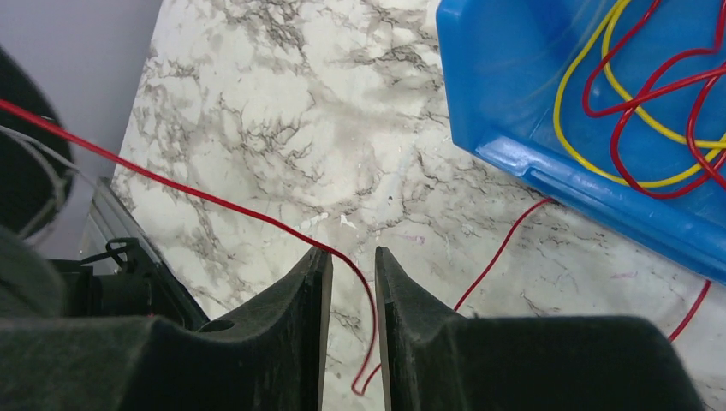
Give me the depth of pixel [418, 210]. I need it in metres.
Maybe 0.251 metres.

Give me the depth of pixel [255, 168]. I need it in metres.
Maybe 0.365 metres.

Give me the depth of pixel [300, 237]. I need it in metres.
Maybe 0.317 metres.

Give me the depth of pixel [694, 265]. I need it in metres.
Maybe 0.130 metres.

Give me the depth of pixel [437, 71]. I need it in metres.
Maybe 0.252 metres.

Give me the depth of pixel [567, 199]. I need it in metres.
Maybe 0.154 metres.

